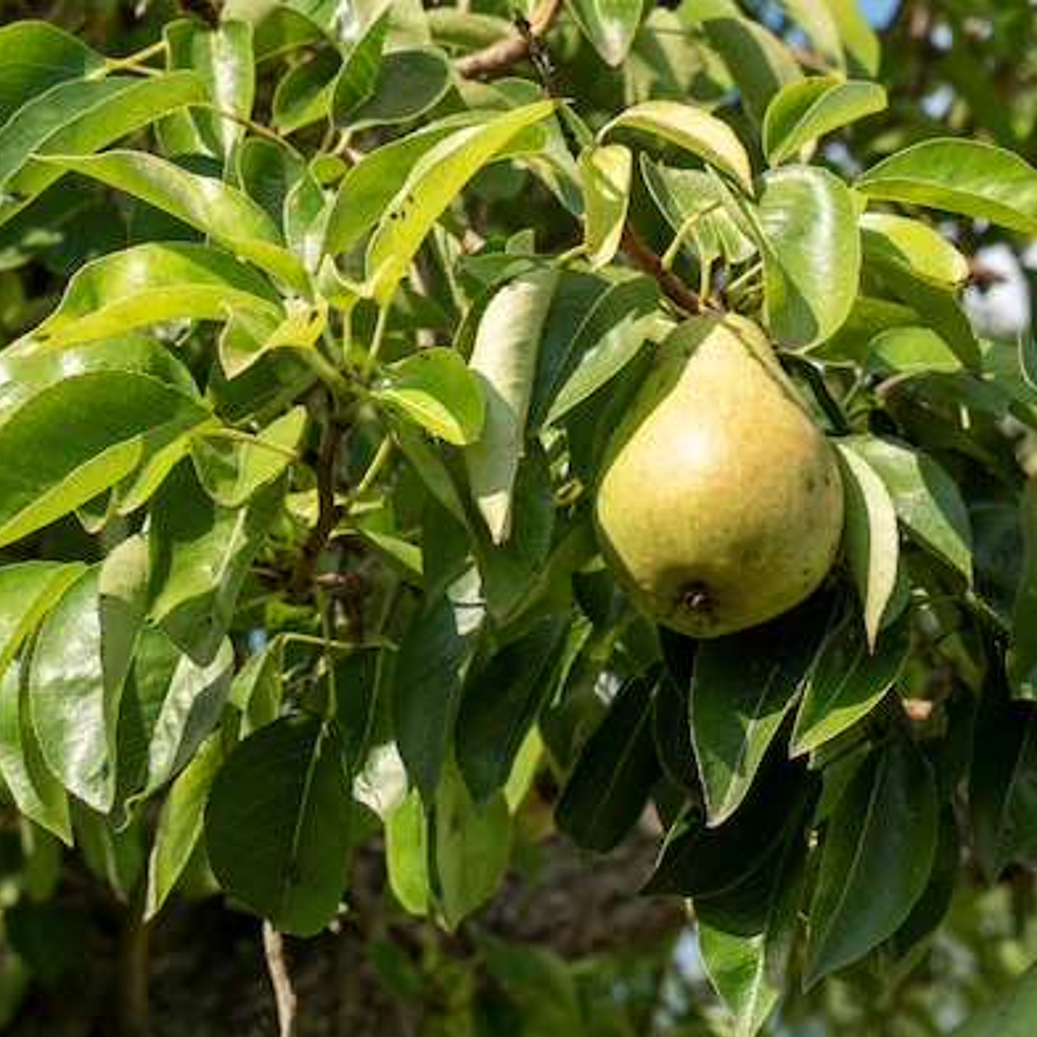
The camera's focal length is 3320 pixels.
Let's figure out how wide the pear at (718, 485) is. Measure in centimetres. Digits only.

6.8

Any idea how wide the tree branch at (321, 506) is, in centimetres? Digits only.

0.6

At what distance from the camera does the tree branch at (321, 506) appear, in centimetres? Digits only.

97.2

